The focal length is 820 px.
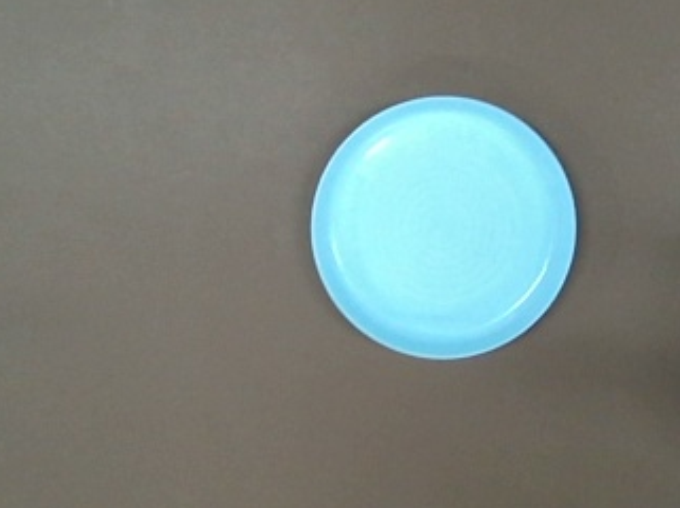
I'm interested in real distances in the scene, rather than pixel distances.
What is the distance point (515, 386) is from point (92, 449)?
0.333 meters

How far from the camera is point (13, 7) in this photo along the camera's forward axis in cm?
61.6

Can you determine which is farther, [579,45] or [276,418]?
[276,418]

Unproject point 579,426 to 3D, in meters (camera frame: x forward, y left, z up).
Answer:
(0.599, -0.178, -0.128)

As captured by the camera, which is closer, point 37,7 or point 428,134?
point 428,134

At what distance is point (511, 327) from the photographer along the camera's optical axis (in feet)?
1.908

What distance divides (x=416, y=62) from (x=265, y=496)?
347 millimetres

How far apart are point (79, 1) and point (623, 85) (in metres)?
0.396

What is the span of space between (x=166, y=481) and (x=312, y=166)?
10.73 inches

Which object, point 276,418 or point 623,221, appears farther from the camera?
point 276,418

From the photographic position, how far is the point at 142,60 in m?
0.608

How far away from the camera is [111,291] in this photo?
63.4 centimetres

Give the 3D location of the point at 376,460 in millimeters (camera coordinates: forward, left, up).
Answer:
(623, -28, -157)

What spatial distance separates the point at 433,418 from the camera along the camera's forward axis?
0.613 m

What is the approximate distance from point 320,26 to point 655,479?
1.355 ft

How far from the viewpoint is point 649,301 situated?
22.85 inches

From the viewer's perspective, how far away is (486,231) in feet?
1.902

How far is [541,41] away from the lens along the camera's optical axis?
567mm

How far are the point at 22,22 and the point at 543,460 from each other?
19.86 inches

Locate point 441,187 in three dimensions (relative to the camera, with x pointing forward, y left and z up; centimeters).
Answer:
(58.0, -7.3, 4.7)

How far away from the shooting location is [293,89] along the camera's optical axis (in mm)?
596
